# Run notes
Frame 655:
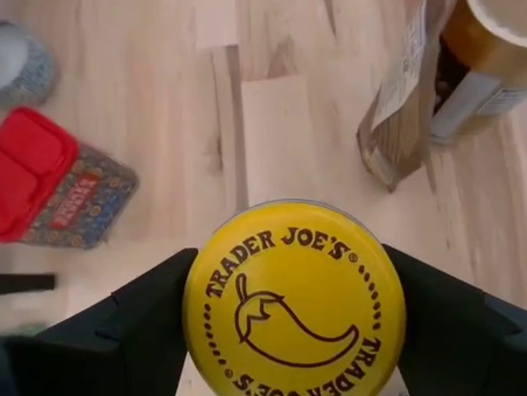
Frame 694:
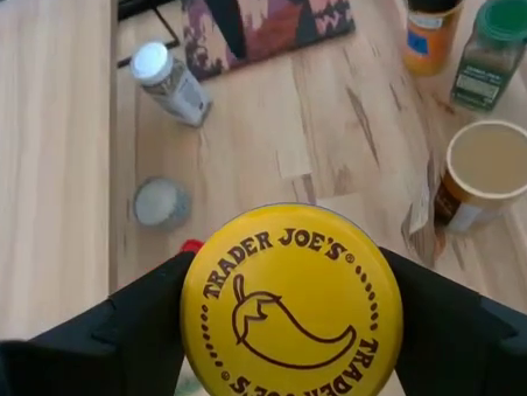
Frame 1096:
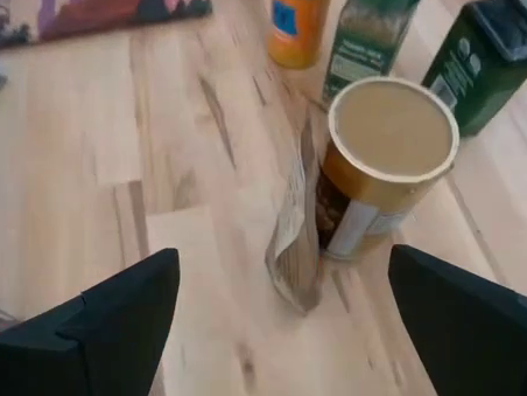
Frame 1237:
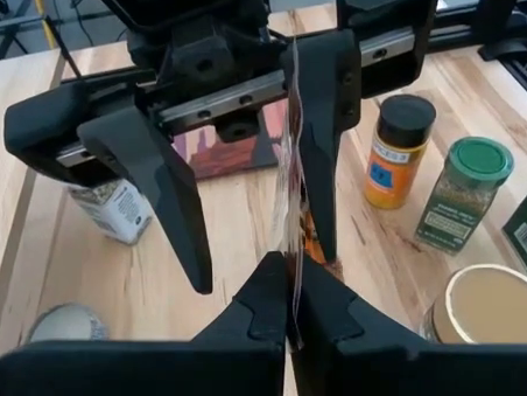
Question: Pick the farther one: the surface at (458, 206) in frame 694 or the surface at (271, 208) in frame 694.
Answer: surface at (458, 206) in frame 694

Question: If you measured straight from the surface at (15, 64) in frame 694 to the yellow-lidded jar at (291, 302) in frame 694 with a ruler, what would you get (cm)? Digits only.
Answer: 43.4

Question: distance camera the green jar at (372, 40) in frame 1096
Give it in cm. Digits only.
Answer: 24.7

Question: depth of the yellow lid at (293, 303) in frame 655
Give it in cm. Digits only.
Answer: 7.6

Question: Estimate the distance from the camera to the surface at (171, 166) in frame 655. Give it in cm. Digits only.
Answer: 26.4

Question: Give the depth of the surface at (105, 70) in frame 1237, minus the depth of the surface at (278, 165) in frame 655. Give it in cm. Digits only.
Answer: 32.8

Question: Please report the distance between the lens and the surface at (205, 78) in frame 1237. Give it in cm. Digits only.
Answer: 15.7

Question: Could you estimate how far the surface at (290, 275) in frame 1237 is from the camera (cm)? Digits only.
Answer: 8.7

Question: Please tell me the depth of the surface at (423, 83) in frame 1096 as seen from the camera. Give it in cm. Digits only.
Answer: 31.3

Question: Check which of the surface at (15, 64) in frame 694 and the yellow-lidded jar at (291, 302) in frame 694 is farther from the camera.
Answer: surface at (15, 64) in frame 694

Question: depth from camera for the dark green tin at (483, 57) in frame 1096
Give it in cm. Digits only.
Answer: 24.7

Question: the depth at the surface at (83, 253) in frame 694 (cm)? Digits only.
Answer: 28.6

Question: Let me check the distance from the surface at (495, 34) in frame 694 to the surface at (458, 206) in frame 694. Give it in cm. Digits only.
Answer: 13.4

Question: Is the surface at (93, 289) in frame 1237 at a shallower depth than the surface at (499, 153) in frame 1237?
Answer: no

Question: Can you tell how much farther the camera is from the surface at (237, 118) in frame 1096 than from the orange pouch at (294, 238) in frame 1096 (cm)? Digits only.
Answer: 13.3

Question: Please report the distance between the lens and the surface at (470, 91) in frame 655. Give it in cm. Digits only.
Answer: 17.7

